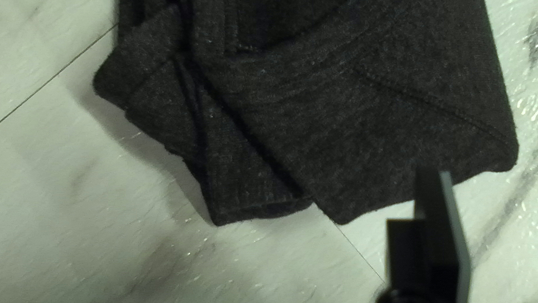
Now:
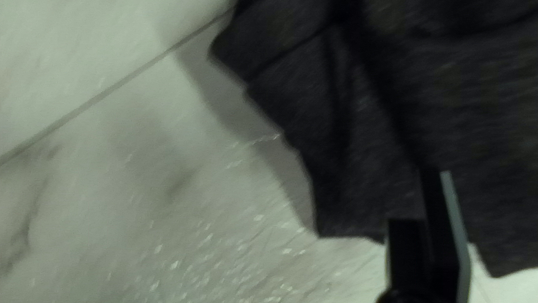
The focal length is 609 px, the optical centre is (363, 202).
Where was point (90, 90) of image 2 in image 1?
[3, 109]
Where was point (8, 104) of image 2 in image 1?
out of view
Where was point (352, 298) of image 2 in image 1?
[234, 254]
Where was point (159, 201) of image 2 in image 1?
[67, 192]
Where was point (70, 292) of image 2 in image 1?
[0, 277]
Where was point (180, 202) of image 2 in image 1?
[84, 191]
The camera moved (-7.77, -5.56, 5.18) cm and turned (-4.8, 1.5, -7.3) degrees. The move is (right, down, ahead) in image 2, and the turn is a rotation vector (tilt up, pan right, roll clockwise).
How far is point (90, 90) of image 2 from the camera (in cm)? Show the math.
Same point in image 1: (3, 109)
Lens distortion: small
With the camera's turn undone = (3, 109) rotated by (4.8, -1.5, 7.3) degrees = (-8, 6)
Shift in x = -8 - 90 = -98 px
Pixels from centre = -8 - 363 = -371 px
Depth = (focal length × move right - pixels from centre × move ahead) / shift = (609 × (-7.77) - (-371) × 5.18) / (-98) = (-4731.93 - (-1921.78)) / (-98) = -2810.15 / (-98) = 28.7 cm
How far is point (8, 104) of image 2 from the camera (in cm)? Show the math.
Same point in image 1: out of view, so can't triangulate
Depth by eye ≈ 28.3 cm
